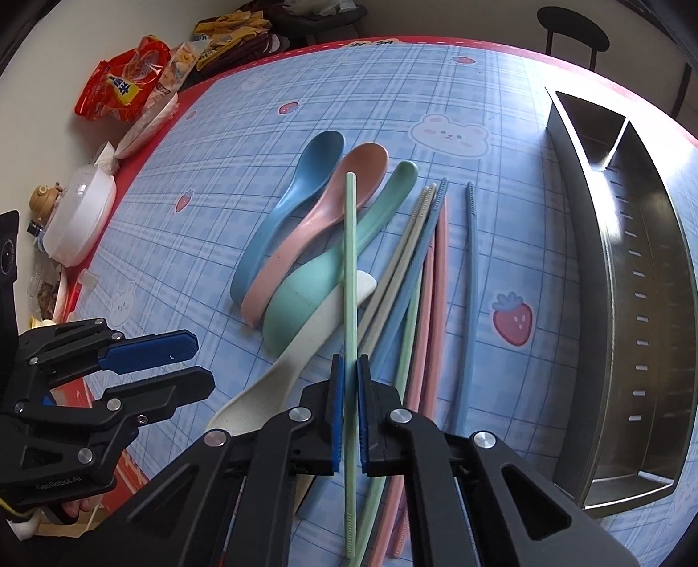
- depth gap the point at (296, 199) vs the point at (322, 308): 42 millimeters.
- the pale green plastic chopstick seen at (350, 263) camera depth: 147 millimeters.
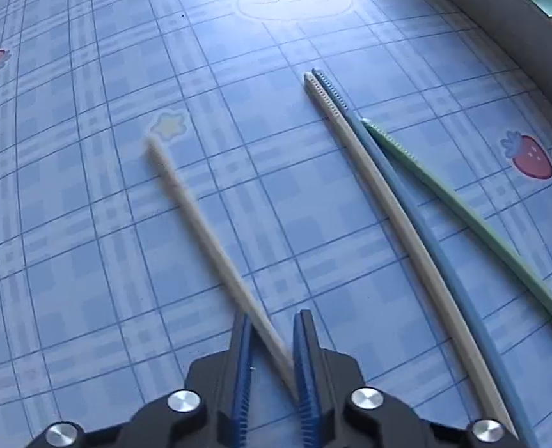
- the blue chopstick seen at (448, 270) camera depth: 135 millimeters.
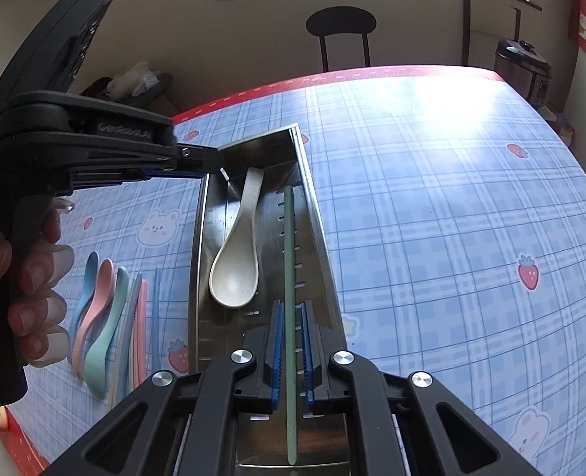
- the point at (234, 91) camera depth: 1031 millimeters.
